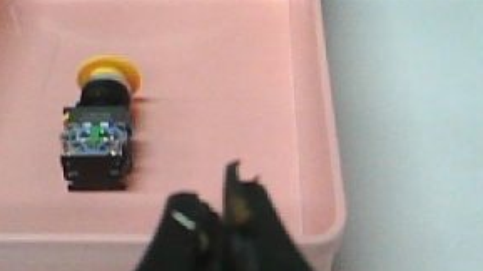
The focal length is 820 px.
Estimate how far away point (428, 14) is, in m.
0.58
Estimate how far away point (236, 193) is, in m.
0.11
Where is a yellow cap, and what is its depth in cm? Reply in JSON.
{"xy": [102, 64], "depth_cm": 49.3}
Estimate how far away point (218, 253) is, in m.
0.10
